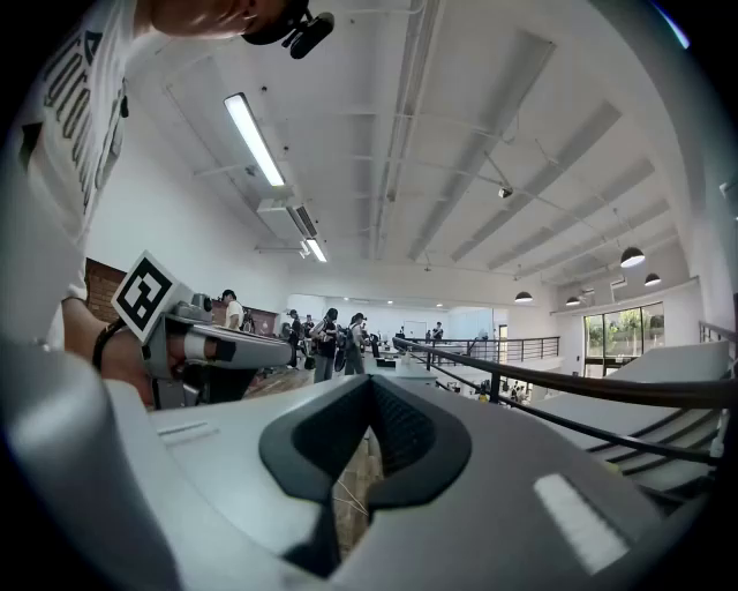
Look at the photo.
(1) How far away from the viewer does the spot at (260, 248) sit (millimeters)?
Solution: 3905
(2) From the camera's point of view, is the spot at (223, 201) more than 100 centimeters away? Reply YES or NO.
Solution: YES
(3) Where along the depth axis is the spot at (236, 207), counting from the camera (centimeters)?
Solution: 277.0
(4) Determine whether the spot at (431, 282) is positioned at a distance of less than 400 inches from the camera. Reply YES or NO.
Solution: YES
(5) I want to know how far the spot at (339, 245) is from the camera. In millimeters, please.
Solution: 4797
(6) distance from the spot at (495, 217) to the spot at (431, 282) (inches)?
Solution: 105.8
